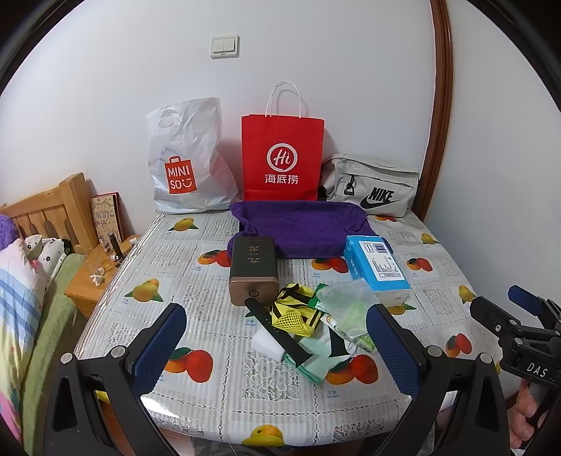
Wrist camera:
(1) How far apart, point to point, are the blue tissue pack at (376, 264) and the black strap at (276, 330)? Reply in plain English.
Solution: About 22.5 centimeters, straight-line.
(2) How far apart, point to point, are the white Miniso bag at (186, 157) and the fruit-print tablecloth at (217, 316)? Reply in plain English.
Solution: About 38.7 centimeters, straight-line.
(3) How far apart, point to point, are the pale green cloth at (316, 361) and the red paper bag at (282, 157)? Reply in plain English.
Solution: About 51.0 centimeters, straight-line.
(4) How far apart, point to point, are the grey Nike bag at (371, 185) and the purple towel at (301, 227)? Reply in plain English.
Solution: About 27.0 centimeters, straight-line.
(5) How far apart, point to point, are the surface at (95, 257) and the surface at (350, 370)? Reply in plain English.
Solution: About 93.9 centimeters, straight-line.
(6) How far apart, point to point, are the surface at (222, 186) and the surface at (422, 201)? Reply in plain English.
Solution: About 80.2 centimeters, straight-line.
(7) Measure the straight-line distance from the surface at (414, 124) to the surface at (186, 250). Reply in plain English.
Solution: Straight line: 89.2 centimeters.
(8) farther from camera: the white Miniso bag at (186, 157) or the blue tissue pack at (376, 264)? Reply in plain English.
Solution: The white Miniso bag is farther.
